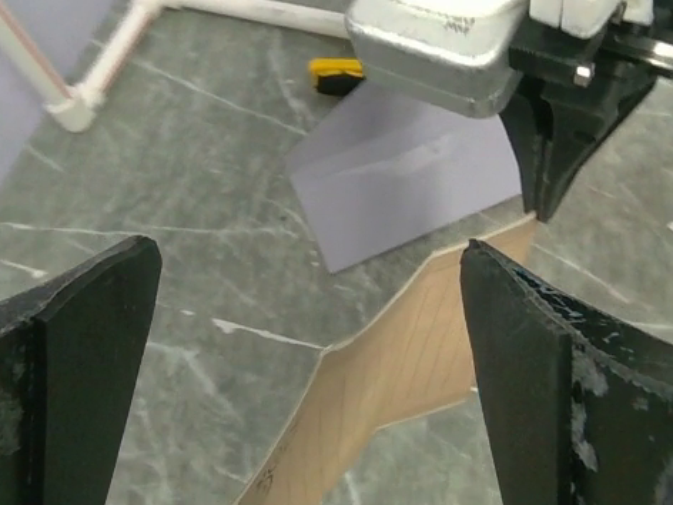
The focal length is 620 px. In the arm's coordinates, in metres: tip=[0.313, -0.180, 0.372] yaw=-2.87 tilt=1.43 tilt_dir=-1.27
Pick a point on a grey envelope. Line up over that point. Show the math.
Grey envelope: at (398, 167)
Going straight down, the gripper lands at: (395, 450)
Gap right in the picture ≈ 0.012 m
Gap up in the picture ≈ 0.245 m
Picture right, in the arm's axes = (cos(yaw), sin(yaw)) = (cos(-2.87), sin(-2.87)) = (-0.963, -0.268)
Picture up, in the arm's axes = (-sin(yaw), cos(yaw)) = (0.268, -0.963)
Move = gap right × picture right + gap up × picture up = 0.012 × (-0.963, -0.268) + 0.245 × (0.268, -0.963) = (0.054, -0.239) m
Goal = tip + move = (0.313, -0.180) + (0.054, -0.239) = (0.367, -0.419) m
Distance to move = √(0.054² + (-0.239)²) = 0.245 m
Lined up already (within 0.02 m)? 0.245 ≥ 0.02, so no
